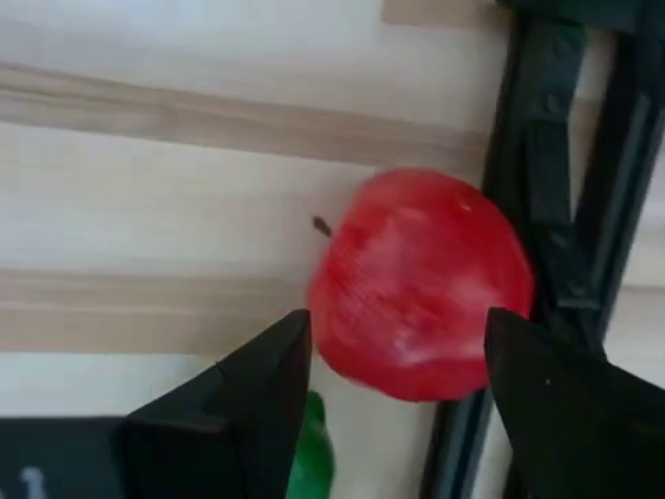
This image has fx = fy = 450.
How far away does pixel (347, 38) sit from the point where this was shot? Reply in plain English. -> The depth is 18.0 centimetres.
How far away does the wooden table at (89, 180) sit from the point where this was shot? Reply in plain English. -> The depth is 17.6 centimetres.
How far away does pixel (550, 169) sit from the point where this was shot? Reply in plain English. -> The depth is 17.9 centimetres.
How far away does pixel (456, 21) sit from the point where this was shot? Reply in plain English. -> The depth is 18.6 centimetres.
How far away does pixel (323, 110) sit from the point where this was shot? Reply in plain English. -> The depth is 18.5 centimetres.
